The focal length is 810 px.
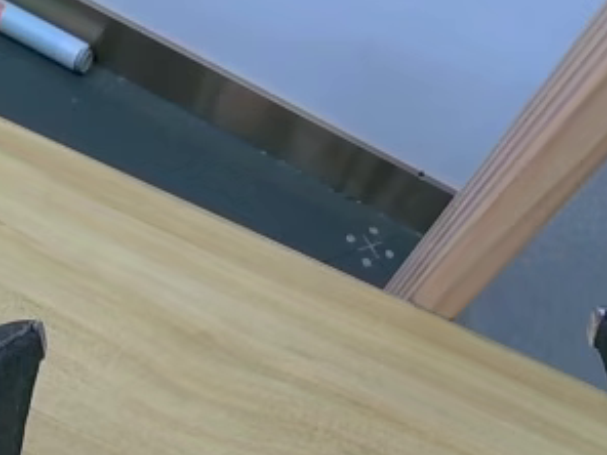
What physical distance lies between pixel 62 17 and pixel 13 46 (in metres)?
0.083

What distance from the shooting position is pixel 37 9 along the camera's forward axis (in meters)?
1.143

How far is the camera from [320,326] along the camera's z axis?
1.019 ft

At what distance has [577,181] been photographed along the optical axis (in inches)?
13.97

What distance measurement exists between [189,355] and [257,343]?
0.089ft

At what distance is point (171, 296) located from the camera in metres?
0.293

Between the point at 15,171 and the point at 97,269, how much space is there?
5.3 centimetres

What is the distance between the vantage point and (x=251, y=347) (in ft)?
0.954

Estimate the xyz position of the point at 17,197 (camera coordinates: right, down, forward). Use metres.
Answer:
(-0.108, -0.011, 0.295)

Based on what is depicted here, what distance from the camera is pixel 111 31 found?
3.716 feet

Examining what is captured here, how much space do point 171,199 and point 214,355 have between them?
2.82 inches

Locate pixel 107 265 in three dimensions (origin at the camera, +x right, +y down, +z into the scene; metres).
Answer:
(-0.073, 0.014, 0.292)

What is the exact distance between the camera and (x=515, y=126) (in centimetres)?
34.4

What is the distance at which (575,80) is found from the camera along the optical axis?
0.311 meters

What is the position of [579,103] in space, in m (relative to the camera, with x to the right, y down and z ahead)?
(0.106, -0.048, 0.316)

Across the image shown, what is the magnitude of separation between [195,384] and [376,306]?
91 millimetres

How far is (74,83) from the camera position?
1.139 meters

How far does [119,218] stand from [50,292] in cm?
4.4
